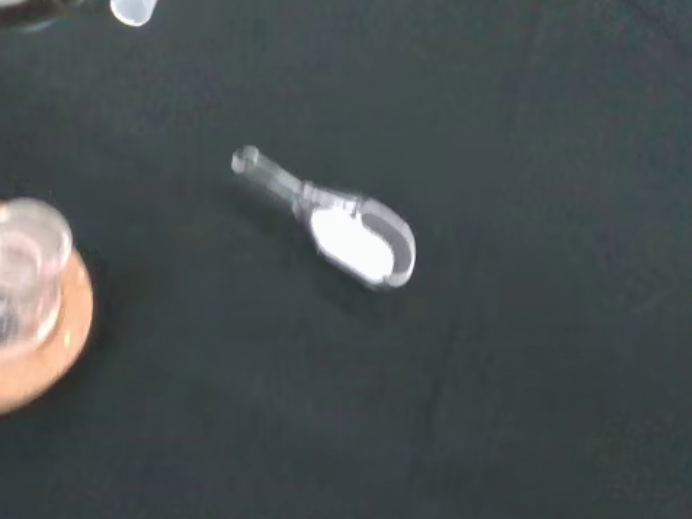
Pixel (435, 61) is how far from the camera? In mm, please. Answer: 538 millimeters
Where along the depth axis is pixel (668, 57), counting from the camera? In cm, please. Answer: 66.3 centimeters
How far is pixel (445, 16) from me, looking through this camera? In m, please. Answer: 0.555 meters
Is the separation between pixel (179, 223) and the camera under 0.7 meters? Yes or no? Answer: yes
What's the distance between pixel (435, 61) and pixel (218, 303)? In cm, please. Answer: 21.9 centimeters
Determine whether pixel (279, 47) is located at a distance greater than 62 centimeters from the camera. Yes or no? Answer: no
